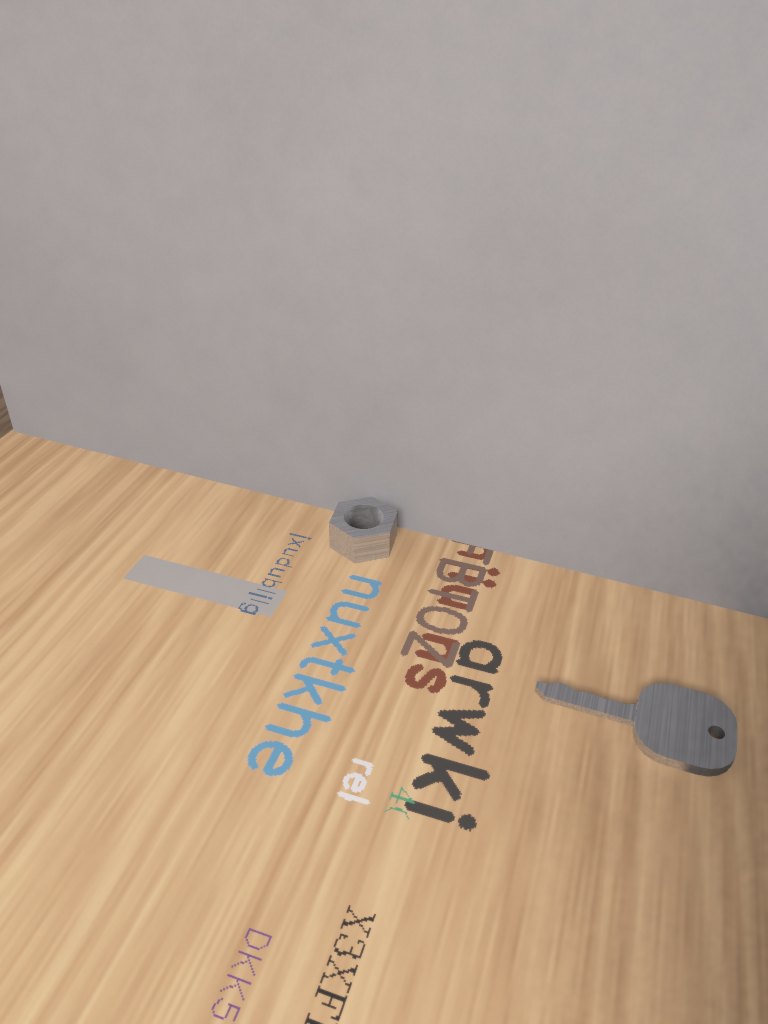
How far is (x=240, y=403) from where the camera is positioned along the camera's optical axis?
0.262m

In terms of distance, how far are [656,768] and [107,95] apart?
222 millimetres

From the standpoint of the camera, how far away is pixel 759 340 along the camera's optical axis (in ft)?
0.637

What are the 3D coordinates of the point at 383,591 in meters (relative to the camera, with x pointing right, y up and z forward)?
(0.000, -0.024, 0.242)

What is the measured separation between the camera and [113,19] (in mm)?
206

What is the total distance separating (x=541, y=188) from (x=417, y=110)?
34mm

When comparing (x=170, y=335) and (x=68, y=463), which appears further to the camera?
(x=68, y=463)

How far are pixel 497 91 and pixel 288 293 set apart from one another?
0.079 meters

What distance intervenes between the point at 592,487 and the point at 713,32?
0.113 metres

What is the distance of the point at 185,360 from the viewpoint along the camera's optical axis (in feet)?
0.853

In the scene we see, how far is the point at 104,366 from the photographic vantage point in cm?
27.4

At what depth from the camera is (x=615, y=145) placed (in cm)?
18.2

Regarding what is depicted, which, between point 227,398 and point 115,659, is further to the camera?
point 227,398

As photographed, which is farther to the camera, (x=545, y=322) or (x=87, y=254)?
(x=87, y=254)

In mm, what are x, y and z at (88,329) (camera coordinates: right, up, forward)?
(-96, 60, 267)

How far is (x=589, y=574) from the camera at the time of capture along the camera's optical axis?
0.251 metres

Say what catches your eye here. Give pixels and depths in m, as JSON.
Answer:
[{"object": "key", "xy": [664, 724], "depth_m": 0.202}]

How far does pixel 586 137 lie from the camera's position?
0.600 ft
